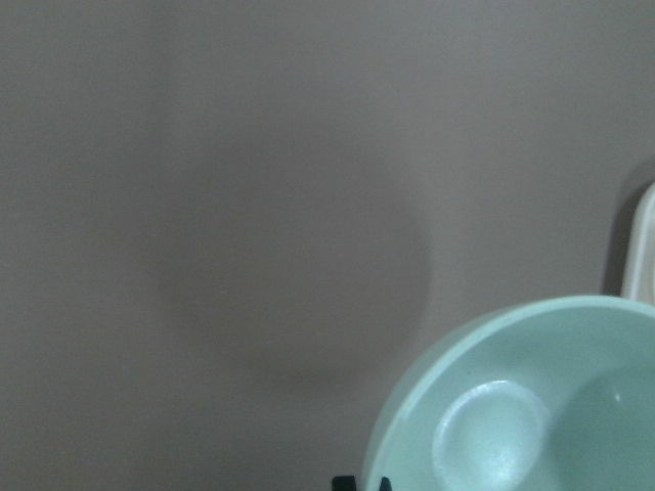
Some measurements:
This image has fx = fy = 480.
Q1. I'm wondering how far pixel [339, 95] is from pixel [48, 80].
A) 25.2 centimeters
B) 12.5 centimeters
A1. B) 12.5 centimeters

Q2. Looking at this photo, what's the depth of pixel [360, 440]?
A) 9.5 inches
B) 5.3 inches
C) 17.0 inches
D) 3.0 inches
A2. A) 9.5 inches

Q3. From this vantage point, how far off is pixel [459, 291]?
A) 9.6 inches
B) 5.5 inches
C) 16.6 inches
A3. A) 9.6 inches

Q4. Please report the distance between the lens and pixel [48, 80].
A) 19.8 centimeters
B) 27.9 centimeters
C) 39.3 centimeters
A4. A) 19.8 centimeters

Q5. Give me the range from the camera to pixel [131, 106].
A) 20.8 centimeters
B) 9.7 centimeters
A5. A) 20.8 centimeters

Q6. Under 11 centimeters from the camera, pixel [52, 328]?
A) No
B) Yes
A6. A) No

